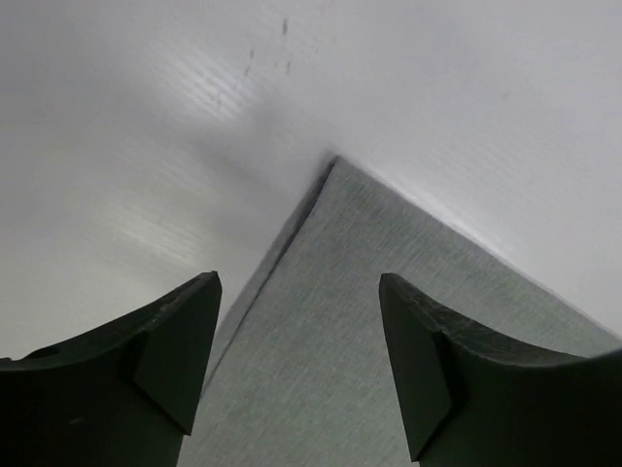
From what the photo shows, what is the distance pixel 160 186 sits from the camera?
0.212 metres

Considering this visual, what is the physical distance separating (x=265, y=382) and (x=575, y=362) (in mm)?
237

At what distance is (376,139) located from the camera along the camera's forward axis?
0.222m

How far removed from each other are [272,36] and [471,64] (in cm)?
11.5

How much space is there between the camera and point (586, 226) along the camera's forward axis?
26.0 cm

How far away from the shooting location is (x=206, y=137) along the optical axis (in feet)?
0.683

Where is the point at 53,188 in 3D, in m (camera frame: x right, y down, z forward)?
(-0.140, -0.027, 0.202)

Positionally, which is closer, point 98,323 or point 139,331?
point 139,331

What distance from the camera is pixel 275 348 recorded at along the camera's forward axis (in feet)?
0.820

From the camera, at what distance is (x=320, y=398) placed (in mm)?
265

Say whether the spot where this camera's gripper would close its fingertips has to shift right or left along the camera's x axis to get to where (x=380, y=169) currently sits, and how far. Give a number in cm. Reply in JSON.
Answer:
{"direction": "right", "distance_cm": 4.6}

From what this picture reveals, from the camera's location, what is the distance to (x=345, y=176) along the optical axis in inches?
8.89

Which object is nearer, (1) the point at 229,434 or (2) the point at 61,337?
(2) the point at 61,337

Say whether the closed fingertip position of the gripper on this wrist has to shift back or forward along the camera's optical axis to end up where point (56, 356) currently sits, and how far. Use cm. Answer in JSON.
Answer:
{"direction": "back", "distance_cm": 7.8}

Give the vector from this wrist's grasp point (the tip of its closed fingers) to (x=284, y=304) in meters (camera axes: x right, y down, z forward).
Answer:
(-0.013, 0.025, 0.093)

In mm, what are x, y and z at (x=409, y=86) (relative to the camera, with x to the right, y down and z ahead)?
(55, -87, 217)

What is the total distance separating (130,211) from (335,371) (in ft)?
0.545

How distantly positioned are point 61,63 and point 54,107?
0.85 inches

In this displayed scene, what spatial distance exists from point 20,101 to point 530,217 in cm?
30.2

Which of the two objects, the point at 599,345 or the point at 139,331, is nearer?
the point at 139,331

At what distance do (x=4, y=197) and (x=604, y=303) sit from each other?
396 millimetres

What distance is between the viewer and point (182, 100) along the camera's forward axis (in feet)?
0.660

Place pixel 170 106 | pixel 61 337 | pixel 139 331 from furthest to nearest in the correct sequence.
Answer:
pixel 61 337
pixel 170 106
pixel 139 331

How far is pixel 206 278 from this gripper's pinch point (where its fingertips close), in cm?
3.5

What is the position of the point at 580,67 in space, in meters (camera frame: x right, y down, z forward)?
(0.161, -0.103, 0.227)

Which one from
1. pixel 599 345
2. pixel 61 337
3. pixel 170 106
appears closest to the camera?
pixel 170 106

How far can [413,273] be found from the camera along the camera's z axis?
25.0cm
